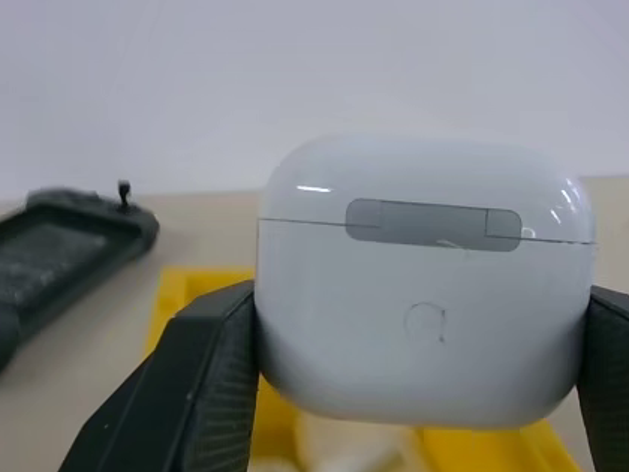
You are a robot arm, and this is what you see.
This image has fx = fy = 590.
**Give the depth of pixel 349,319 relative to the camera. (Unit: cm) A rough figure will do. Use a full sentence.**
Seen from the camera, pixel 349,319 lies at a depth of 9 cm.

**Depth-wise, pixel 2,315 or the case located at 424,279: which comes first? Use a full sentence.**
In this photo, of pixel 2,315 and the case located at 424,279, the one closer to the camera is the case located at 424,279.

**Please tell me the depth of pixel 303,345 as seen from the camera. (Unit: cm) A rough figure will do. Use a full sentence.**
Measured from the camera, pixel 303,345 is 9 cm away.

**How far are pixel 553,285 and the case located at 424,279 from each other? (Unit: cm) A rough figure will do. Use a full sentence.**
The distance of pixel 553,285 from the case located at 424,279 is about 2 cm.

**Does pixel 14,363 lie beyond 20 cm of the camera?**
yes

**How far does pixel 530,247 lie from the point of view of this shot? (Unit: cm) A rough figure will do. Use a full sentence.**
Looking through the camera, pixel 530,247 is about 8 cm away.

